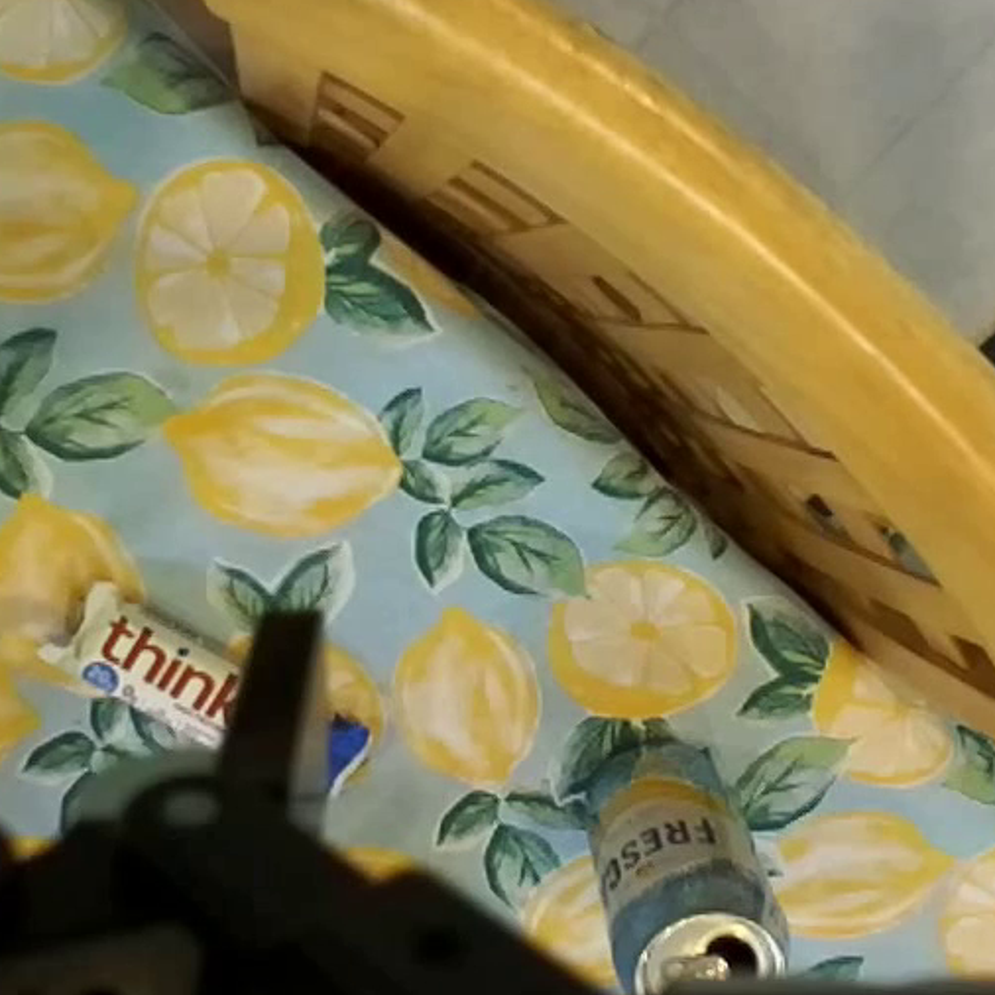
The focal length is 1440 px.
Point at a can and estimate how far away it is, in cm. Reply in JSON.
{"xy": [673, 850], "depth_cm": 54.2}
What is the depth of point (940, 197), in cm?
136.8
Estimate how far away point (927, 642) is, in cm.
55.0
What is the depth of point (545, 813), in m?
0.634
